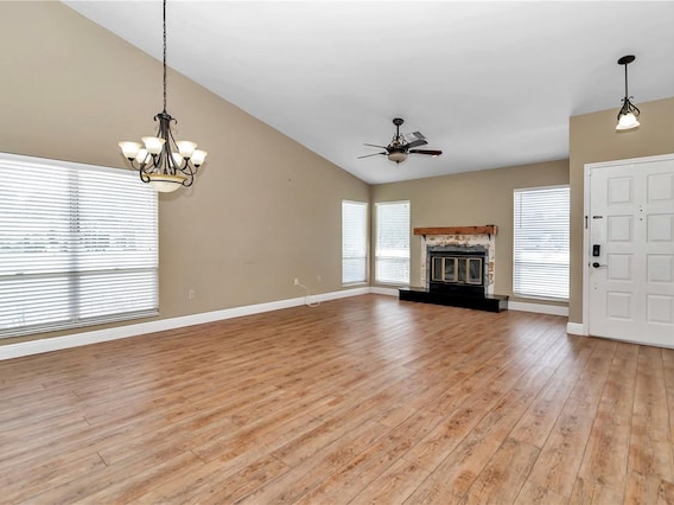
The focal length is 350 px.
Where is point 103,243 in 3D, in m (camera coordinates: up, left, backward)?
(0.11, 2.99, -4.49)

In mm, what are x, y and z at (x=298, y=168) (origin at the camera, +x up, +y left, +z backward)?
(1646, 761, -6909)

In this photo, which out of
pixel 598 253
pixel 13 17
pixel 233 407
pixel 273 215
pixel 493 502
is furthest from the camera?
pixel 273 215

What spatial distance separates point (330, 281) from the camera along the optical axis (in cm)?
769

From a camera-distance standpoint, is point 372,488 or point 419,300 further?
point 419,300

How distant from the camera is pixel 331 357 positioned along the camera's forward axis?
3884 millimetres

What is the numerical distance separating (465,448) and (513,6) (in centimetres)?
356

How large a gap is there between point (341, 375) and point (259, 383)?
2.51 ft

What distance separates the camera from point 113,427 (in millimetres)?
2415

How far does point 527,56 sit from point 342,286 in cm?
551

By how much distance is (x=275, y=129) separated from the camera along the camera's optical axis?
6.44 metres

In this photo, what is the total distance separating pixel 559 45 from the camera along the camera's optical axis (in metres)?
3.46

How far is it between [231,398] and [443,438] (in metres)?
1.65

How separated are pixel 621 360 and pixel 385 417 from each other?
118 inches

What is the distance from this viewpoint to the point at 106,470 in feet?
6.41

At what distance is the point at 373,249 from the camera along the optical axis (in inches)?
346

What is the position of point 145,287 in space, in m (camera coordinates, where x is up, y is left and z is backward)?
(-0.49, 2.66, -4.86)

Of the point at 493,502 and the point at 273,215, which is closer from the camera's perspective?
the point at 493,502

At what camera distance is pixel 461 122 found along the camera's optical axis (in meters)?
5.23

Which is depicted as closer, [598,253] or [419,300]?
[598,253]

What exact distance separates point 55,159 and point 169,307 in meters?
2.30

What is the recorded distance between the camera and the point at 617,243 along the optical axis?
4521 millimetres

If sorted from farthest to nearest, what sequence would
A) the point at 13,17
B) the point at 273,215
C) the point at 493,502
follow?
the point at 273,215, the point at 13,17, the point at 493,502
